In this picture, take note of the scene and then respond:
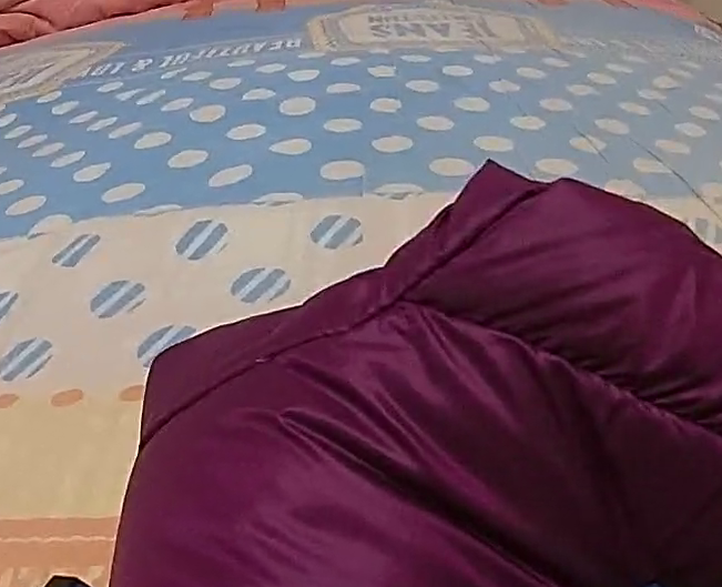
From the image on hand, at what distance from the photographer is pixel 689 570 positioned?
11.5 cm

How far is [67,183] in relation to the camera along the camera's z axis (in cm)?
46.3

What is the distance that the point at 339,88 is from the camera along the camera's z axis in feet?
1.979

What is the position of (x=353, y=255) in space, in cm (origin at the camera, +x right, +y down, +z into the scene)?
(-0.4, -2.0, 35.5)

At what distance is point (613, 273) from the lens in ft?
0.400

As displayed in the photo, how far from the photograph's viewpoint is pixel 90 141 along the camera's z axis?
541 millimetres

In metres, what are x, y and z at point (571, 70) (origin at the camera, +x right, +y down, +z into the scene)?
(0.213, -0.233, 0.653)

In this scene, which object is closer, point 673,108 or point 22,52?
point 673,108

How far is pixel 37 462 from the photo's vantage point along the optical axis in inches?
9.36

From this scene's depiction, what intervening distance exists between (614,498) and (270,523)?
63 millimetres

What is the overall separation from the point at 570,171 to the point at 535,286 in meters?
0.345

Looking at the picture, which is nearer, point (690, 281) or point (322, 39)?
point (690, 281)

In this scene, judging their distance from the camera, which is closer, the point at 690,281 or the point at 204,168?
the point at 690,281

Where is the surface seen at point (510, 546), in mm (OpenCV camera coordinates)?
(26, 44, 112)

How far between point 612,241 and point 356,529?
7.2 cm

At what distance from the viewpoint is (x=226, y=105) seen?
57.9 cm

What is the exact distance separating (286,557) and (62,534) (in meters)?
0.142

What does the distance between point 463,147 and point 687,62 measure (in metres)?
0.424

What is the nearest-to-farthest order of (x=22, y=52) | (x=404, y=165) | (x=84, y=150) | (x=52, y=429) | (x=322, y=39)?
(x=52, y=429), (x=404, y=165), (x=84, y=150), (x=322, y=39), (x=22, y=52)

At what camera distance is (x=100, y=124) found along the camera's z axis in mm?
574

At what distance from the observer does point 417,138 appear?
0.491 metres

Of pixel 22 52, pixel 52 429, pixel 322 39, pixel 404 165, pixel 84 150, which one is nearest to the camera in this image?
pixel 52 429

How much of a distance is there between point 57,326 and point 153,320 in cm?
5.1
